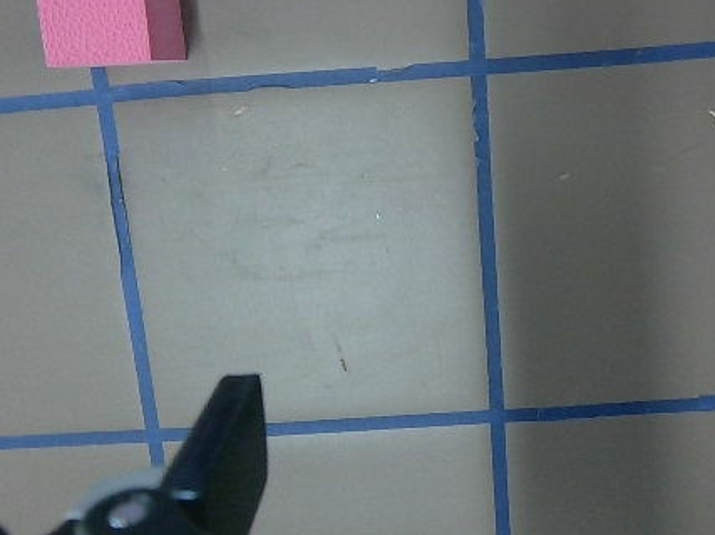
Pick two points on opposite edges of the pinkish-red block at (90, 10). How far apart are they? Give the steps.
Physical size ~ 7.6 cm
Endpoints: (39, 15), (178, 4)
Size in pixels = sqrt((178 - 39)**2 + (15 - 4)**2) = 139 px
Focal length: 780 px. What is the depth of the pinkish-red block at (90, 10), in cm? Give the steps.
Depth = focal length * physical size / size in pixels = 780 * 7.6 / 139 = 42.6 cm
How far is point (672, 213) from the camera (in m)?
0.508
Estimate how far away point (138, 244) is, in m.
0.520
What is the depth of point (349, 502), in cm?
55.5
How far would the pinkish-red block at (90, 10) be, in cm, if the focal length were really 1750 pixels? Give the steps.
Depth = focal length * physical size / size in pixels = 1750 * 7.6 / 139 = 95.7 cm
